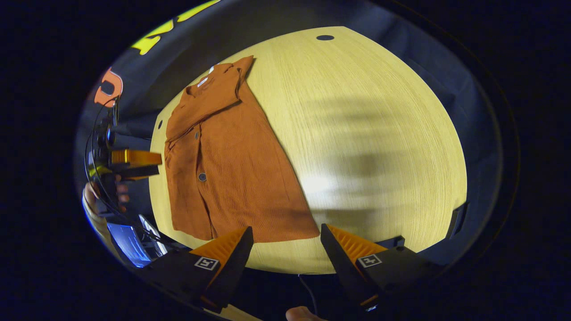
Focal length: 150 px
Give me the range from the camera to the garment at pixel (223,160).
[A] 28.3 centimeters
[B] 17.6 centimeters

[A]

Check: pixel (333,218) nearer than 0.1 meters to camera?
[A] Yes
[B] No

[B]

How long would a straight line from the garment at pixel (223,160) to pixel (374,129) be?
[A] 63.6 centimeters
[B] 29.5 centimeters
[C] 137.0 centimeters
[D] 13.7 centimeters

[B]

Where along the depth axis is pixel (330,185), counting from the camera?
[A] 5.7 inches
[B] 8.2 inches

[B]

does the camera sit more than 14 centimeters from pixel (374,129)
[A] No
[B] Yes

[B]

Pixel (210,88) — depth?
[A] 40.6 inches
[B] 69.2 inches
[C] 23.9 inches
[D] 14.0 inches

[D]

